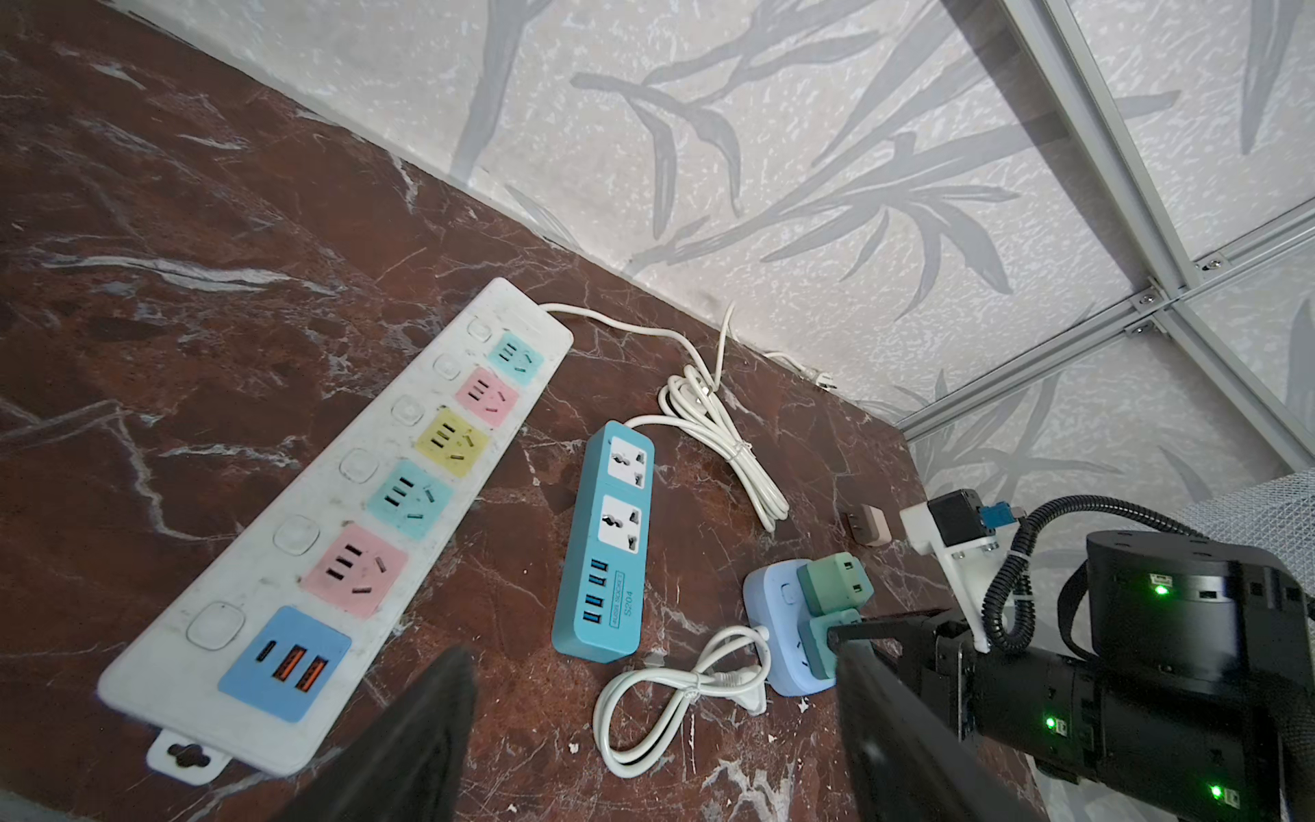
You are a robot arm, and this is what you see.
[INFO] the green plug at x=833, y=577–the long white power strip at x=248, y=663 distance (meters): 0.377
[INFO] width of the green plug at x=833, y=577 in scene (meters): 0.054
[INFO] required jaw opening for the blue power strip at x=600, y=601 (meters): 0.055
